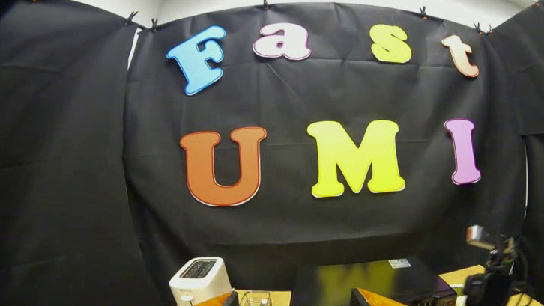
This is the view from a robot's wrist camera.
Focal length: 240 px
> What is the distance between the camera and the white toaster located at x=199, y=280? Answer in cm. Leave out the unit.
49
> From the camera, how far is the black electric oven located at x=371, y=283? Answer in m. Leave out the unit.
0.37
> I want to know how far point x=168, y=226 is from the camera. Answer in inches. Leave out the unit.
30
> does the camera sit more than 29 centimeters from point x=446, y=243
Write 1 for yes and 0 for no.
1
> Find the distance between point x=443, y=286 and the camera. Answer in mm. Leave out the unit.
292
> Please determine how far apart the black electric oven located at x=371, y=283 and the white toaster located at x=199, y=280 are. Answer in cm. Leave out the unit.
40
